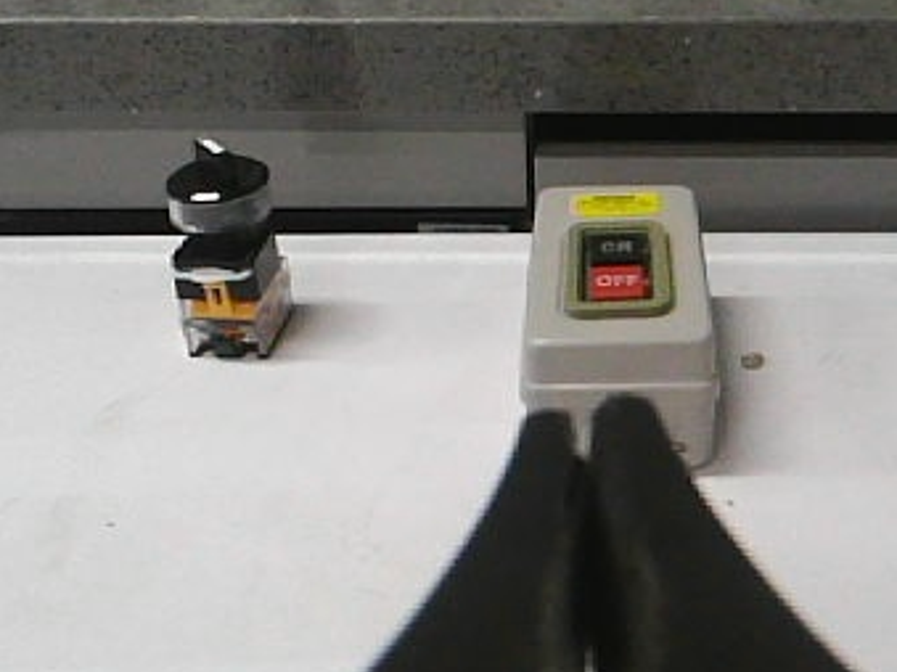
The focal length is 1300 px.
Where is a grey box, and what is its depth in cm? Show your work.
Pixel: (620, 347)
Edges: (525, 328), (715, 328)
Size in pixels = 715 - 525 = 190 px
Real size: about 5.6 cm
Depth = focal length * real size / size in pixels = 1300 * 5.6 / 190 = 38.3 cm
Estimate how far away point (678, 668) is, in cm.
7.3
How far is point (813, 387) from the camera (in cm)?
43.7
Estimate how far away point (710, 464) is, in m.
0.402
